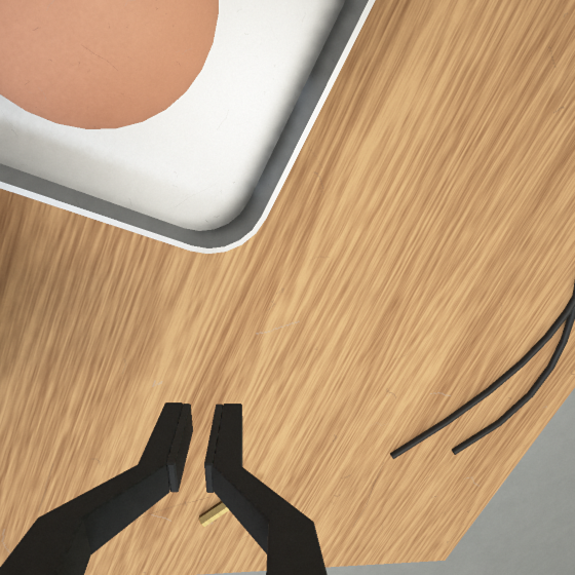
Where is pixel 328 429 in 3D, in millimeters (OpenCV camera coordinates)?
(23, 82, 291)

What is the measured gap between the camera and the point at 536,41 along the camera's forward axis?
0.22 metres

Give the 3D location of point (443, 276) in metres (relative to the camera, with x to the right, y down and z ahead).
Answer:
(0.082, -0.006, 0.264)

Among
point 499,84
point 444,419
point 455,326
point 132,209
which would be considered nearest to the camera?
point 132,209

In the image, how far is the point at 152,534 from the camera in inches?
11.11

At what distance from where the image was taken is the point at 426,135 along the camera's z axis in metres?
0.22

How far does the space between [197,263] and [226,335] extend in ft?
0.13

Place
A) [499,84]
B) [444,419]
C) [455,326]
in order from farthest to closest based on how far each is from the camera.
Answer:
1. [444,419]
2. [455,326]
3. [499,84]

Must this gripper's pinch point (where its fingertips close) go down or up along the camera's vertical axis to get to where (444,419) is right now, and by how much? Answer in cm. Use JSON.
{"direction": "down", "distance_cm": 4.3}

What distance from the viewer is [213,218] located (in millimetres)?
201

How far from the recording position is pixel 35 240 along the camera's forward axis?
0.607 ft

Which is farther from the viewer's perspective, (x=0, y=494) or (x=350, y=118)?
(x=0, y=494)

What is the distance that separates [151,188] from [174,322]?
0.06 meters

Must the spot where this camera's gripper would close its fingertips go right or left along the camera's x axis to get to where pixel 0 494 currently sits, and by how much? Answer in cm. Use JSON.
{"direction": "left", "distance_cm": 10.6}

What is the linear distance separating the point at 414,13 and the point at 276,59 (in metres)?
0.06

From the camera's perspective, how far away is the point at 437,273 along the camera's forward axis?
26.2 cm

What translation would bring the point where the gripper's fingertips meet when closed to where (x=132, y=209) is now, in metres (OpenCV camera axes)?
(-0.031, -0.071, 0.027)

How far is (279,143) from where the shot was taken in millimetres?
193

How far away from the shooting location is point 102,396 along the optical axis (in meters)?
0.23

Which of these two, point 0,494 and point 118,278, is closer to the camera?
point 118,278

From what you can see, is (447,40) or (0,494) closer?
(447,40)

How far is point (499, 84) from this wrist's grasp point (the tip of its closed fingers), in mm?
187

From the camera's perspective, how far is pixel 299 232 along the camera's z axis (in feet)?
0.73

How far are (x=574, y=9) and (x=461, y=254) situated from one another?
0.12m

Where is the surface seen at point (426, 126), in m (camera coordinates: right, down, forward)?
(0.060, -0.070, 0.218)

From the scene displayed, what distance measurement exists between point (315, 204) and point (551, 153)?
12.7 cm

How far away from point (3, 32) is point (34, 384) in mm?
153
